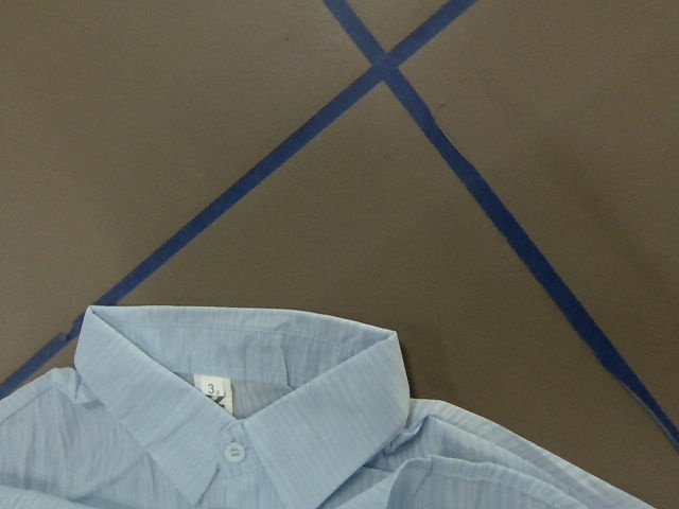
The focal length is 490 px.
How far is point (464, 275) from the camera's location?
10.11 inches

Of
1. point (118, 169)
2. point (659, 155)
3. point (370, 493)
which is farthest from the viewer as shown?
point (118, 169)

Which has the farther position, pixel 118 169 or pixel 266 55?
pixel 118 169

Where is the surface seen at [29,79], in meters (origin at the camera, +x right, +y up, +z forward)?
(-0.214, 0.120, 0.336)

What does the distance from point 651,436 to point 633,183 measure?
121 millimetres

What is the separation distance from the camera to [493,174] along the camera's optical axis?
25.4 centimetres

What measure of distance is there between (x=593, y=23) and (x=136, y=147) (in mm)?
268

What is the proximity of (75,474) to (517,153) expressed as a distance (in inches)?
13.08

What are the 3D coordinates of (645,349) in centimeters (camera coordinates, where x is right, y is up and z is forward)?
(14.5, -4.6, 23.4)

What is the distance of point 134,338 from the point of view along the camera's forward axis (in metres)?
0.304

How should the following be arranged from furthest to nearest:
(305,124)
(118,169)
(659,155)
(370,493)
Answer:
(118,169) → (305,124) → (370,493) → (659,155)

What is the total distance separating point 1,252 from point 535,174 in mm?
347

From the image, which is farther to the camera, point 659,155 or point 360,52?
point 360,52

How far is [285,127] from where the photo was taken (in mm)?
286

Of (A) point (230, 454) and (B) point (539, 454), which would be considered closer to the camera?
(B) point (539, 454)

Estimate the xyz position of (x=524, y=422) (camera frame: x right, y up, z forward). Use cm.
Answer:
(9.3, -8.6, 24.8)

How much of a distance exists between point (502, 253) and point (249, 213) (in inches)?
5.67

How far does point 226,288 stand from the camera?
0.293 meters

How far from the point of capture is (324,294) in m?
0.277

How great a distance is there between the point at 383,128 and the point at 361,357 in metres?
0.126

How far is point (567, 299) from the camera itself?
0.243 metres

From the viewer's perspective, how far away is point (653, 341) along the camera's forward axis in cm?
23.3

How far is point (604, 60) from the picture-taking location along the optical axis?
0.241 m
